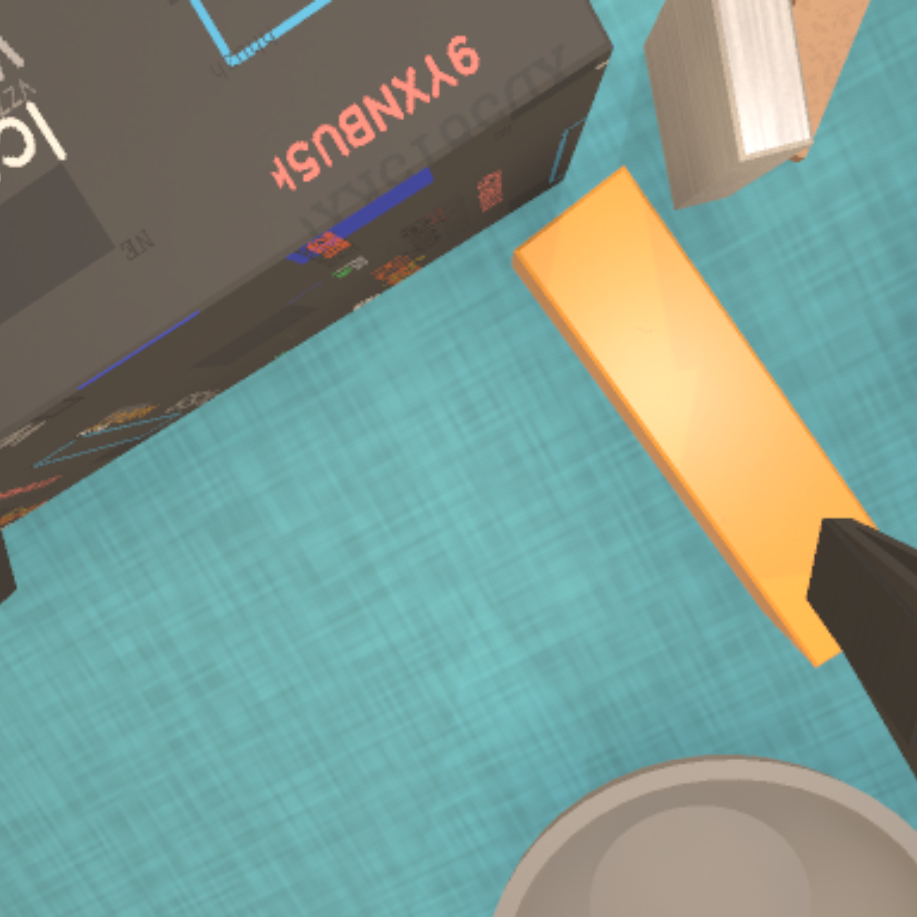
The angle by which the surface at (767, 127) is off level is 0 degrees.
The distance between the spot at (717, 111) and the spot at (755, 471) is 2.6 inches.
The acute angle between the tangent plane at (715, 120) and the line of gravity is 0 degrees.
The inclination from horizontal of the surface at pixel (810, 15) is 0 degrees.
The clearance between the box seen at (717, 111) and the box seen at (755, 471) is 0.4 inches.
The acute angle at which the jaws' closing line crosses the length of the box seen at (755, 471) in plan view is 53 degrees.
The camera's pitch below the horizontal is 80 degrees.
